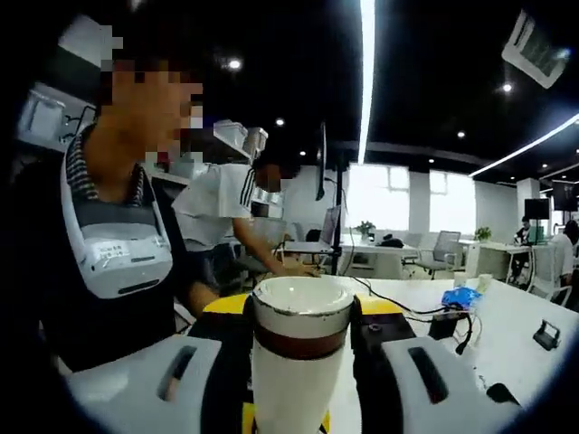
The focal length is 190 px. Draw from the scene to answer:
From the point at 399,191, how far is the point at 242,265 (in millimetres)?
4002

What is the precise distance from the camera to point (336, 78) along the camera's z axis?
211.0cm

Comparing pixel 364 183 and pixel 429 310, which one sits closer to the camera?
pixel 429 310

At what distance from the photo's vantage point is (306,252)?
38.56 inches

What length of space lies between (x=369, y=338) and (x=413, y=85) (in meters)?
3.003

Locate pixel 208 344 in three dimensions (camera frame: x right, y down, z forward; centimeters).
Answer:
(-3.5, 5.1, 5.5)

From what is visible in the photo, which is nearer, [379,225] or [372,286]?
[372,286]

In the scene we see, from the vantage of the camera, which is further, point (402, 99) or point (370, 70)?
point (402, 99)

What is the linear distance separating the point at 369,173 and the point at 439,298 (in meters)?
4.358

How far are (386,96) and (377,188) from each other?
250.2 cm

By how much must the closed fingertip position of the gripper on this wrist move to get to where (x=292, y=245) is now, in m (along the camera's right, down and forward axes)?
(-0.044, 0.140, 1.006)

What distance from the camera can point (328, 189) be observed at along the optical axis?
15.107 feet

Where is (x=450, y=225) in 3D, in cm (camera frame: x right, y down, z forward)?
(379.6, 31.9, 366.2)

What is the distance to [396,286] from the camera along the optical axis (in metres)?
0.763

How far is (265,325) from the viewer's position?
84mm

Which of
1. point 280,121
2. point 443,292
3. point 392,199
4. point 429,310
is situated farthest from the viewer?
point 392,199

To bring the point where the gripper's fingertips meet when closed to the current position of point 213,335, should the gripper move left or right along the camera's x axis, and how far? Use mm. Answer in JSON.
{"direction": "left", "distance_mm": 47}

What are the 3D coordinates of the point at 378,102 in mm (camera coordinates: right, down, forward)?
(1271, -1745, 2464)

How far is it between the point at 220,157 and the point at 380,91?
8.051ft

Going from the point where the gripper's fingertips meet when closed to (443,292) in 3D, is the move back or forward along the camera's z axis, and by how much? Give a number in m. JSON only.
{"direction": "forward", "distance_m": 0.465}

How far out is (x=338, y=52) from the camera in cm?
164.1

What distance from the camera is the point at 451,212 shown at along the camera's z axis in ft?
12.078

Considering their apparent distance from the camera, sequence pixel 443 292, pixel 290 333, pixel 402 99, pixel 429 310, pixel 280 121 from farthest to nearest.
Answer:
1. pixel 280 121
2. pixel 402 99
3. pixel 443 292
4. pixel 429 310
5. pixel 290 333

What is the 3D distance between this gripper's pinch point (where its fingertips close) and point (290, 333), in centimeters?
5.2

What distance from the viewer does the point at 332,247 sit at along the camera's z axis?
1.001 m

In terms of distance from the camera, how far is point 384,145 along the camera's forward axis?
3.635m
